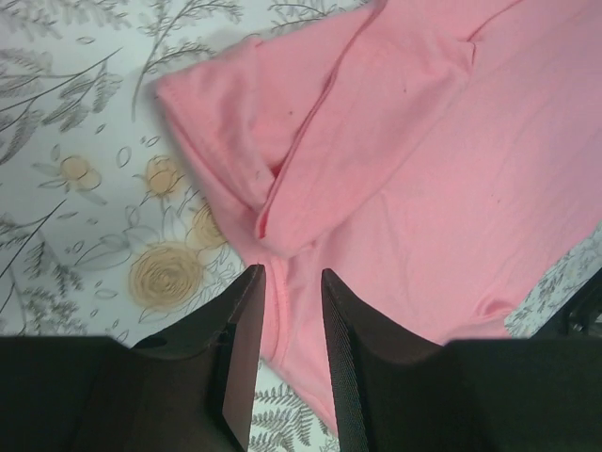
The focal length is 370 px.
If this photo were mirrored left to right, would the part of the pink cloth at (406, 146) end up on the right half? Answer in JSON.
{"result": "no"}
If I pad the canvas so the pink cloth at (406, 146) ends up centred, which side needs no padding, left or right? Answer in JSON.
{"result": "left"}
